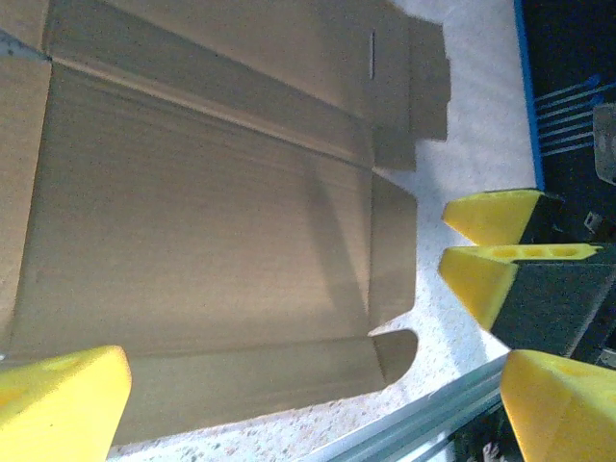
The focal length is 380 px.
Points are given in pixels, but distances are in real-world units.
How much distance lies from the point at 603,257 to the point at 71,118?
27.4 cm

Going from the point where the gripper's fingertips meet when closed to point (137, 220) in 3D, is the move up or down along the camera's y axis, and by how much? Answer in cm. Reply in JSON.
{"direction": "up", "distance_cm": 4.0}

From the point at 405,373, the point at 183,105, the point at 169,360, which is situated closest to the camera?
the point at 169,360

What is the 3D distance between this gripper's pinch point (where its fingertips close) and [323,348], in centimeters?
23.1

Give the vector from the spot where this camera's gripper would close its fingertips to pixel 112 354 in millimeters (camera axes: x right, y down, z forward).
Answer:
(-47, -5, -5)

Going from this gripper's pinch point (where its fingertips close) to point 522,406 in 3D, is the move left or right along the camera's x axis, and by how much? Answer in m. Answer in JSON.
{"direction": "right", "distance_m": 0.048}

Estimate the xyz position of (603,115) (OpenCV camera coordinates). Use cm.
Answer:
(15.9, -6.2, 20.0)

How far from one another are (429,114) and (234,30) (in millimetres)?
271

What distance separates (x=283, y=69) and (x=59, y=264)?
225 millimetres

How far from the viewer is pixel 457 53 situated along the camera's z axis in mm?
528

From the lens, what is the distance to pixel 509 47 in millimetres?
661

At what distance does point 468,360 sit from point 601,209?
42.4cm

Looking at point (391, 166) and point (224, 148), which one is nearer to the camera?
point (224, 148)

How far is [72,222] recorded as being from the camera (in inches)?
8.18

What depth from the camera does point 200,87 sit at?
0.267 meters

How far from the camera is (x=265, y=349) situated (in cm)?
27.8

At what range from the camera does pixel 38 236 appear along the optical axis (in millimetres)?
197

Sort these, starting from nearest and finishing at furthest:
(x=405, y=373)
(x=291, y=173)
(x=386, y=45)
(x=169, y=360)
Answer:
(x=169, y=360) < (x=291, y=173) < (x=405, y=373) < (x=386, y=45)

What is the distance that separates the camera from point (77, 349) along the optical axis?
0.203 meters

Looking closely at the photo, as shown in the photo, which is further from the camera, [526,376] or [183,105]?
[183,105]

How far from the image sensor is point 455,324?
44.9 cm

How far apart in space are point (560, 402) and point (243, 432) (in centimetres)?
23.8

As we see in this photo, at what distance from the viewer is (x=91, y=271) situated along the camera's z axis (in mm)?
211

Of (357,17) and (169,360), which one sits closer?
(169,360)

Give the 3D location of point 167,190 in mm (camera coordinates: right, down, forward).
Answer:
(-91, -26, 244)

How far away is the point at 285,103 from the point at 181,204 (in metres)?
0.129

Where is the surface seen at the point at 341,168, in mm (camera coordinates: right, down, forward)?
(31, -57, 350)
